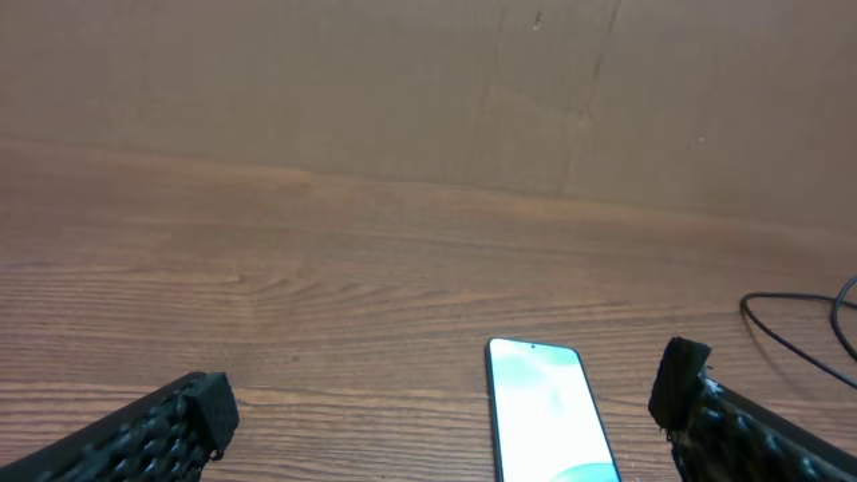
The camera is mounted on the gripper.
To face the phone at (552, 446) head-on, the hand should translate 3.1 inches right and 6.5 inches down.
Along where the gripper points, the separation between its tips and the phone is 4.7 inches.
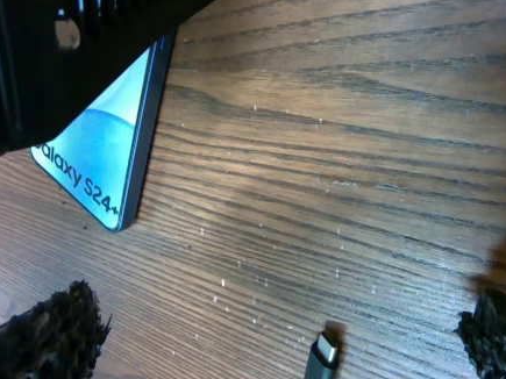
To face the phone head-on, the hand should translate 3.5 inches left and 0.2 inches up.
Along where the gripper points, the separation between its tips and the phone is 3.2 inches.
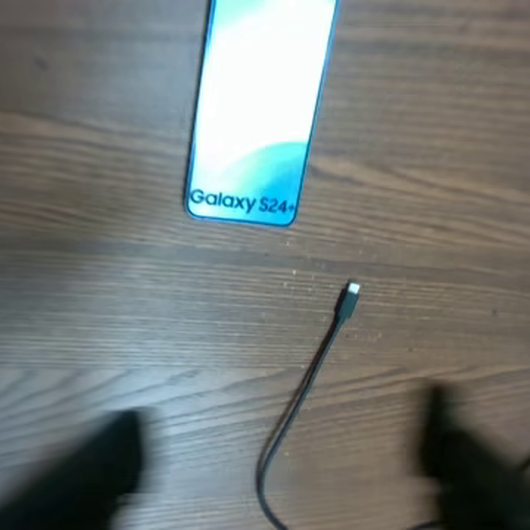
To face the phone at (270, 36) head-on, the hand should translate 0.1 inches right and 2.8 inches up.
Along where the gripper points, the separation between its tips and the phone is 9.5 inches.
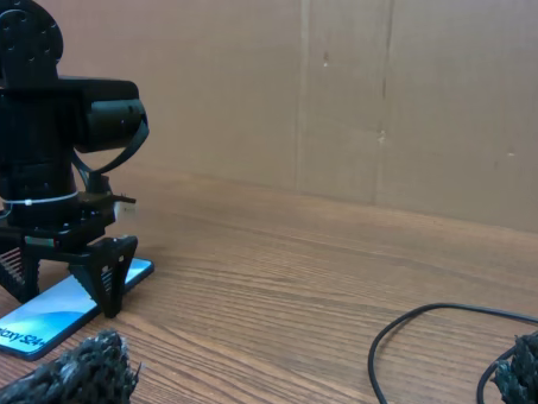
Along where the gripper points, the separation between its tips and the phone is 8.4 inches.
